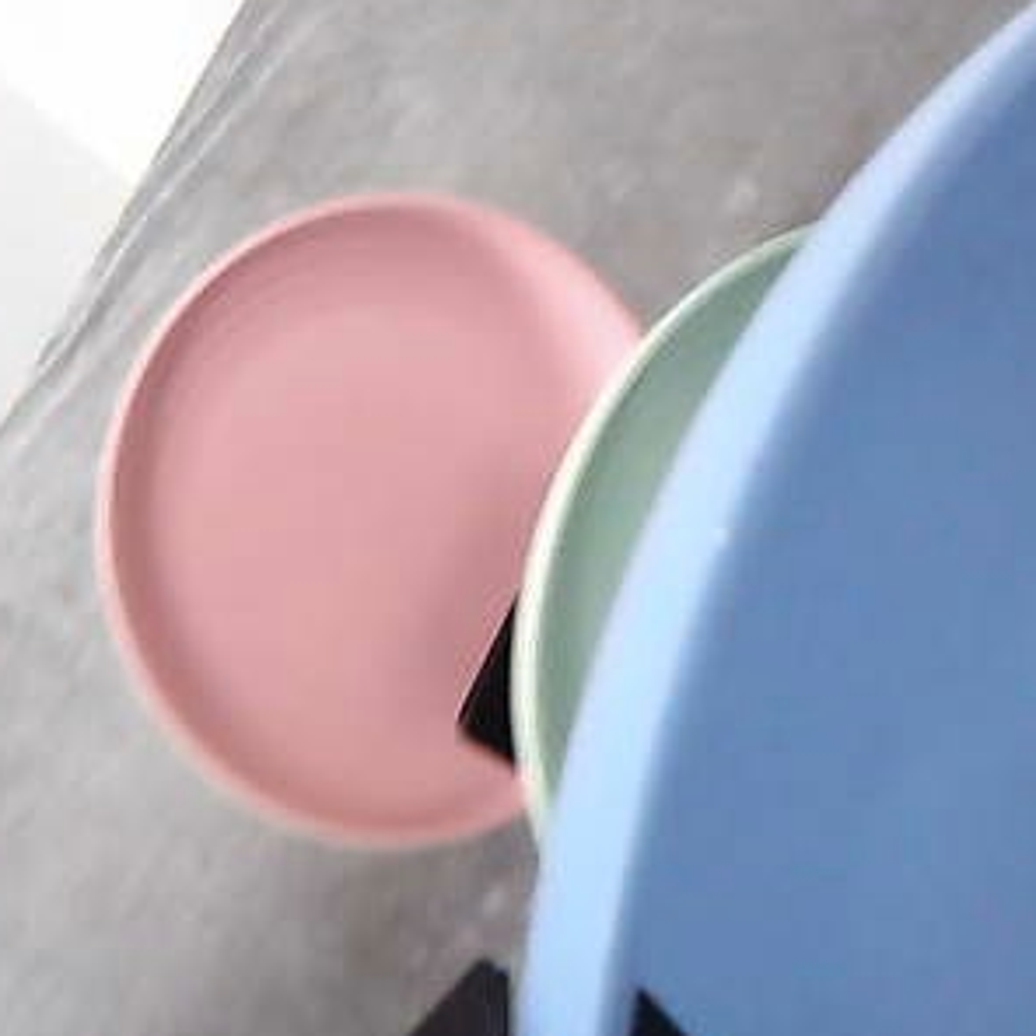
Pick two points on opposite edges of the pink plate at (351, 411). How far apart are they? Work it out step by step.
True size ≈ 18.7 cm
Opposite edges: (268, 809), (419, 197)
Apparent size = √((419 - 268)² + (809 - 197)²) = 630 px
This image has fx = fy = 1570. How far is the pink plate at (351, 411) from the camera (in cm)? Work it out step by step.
Depth = focal length × true size / apparent size = 1570 × 18.7 / 630 = 46.6 cm
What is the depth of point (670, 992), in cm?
12.3
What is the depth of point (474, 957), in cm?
53.7
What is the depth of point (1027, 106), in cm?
12.5
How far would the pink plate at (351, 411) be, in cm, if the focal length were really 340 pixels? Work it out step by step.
Depth = focal length × true size / apparent size = 340 × 18.7 / 630 = 10.1 cm
